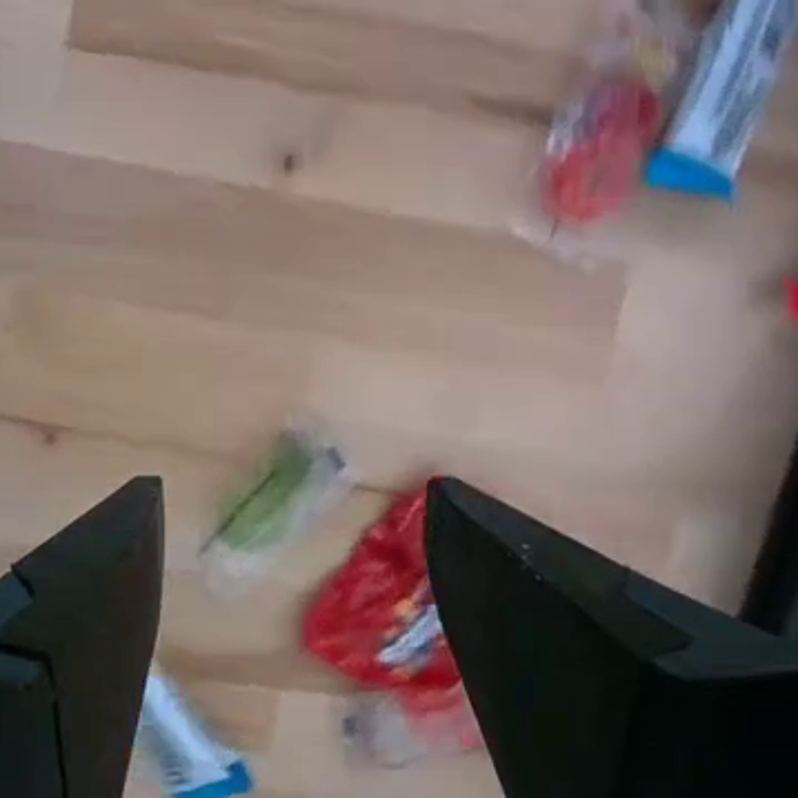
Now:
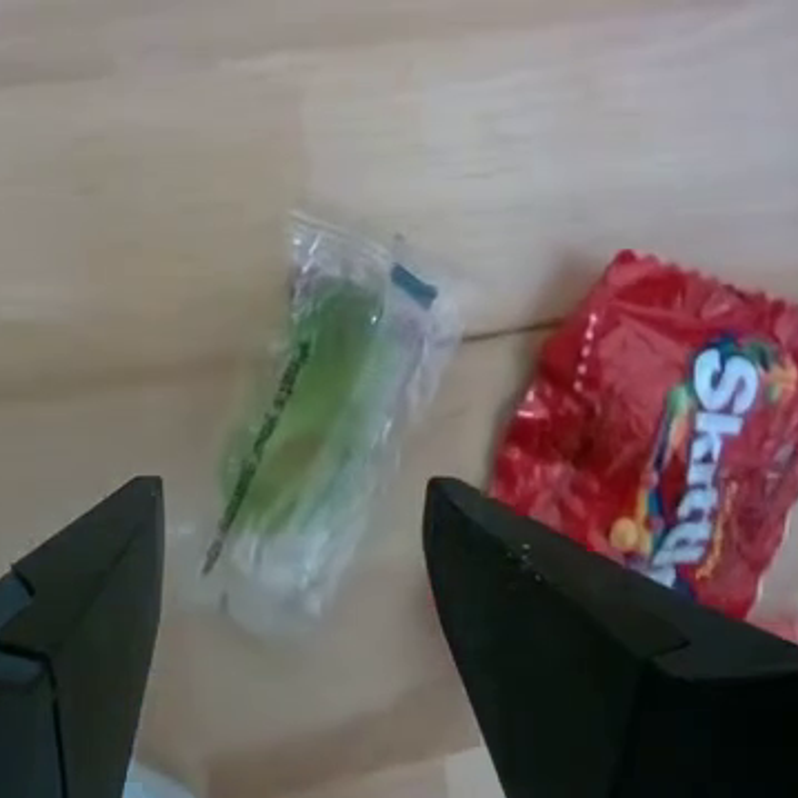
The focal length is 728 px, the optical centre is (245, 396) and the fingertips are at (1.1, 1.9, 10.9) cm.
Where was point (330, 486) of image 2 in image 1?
[267, 536]
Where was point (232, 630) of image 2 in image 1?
[199, 585]
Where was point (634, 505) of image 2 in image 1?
[411, 595]
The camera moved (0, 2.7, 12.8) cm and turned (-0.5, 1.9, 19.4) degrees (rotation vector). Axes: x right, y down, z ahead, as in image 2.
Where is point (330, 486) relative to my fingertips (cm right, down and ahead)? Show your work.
In image 1: (267, 536)
Lens distortion: small
With the camera's turn undone = (267, 536) rotated by (0.5, -1.9, -19.4) degrees = (287, 518)
Disparity in x = 287 - 330 = -43 px
Pixels from centre = 287 - 245 = 42 px
Depth = (focal length × move right - pixels from centre × move ahead) / disparity = (728 × 0 - 42 × 12.8) / (-43) = (0 - 537.6) / (-43) = -537.6 / (-43) = 12.5 cm
Right of the camera = (x - centre x) × depth / focal length = (330 - 245) × 12.5 / 728 = 1.5 cm
Down from the camera = (y - centre y) × depth / focal length = (486 - 396) × 12.5 / 728 = 1.5 cm
From the fingertips = (right, down, depth) - fingertips = (1.5, 1.5, 12.5) - (1.1, 1.9, 10.9) = (0.4, -0.4, 1.6) cm
If I closed now, would that point be between the fingertips? no
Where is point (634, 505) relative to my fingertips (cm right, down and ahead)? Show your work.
In image 1: (411, 595)
Lens distortion: small
With the camera's turn undone = (411, 595) rotated by (0.5, -1.9, -19.4) degrees = (441, 525)
Disparity in x = 441 - 634 = -193 px
Pixels from centre = 441 - 245 = 196 px
Depth = (focal length × move right - pixels from centre × move ahead) / disparity = (728 × 0 - 196 × 12.8) / (-193) = (0 - 2508.8) / (-193) = -2508.8 / (-193) = 13.0 cm
Right of the camera = (x - centre x) × depth / focal length = (634 - 245) × 13.0 / 728 = 6.9 cm
Down from the camera = (y - centre y) × depth / focal length = (505 - 396) × 13.0 / 728 = 1.9 cm
From the fingertips = (right, down, depth) - fingertips = (6.9, 1.9, 13.0) - (1.1, 1.9, 10.9) = (5.8, 0.0, 2.1) cm
If I closed now, would that point be between the fingertips? no
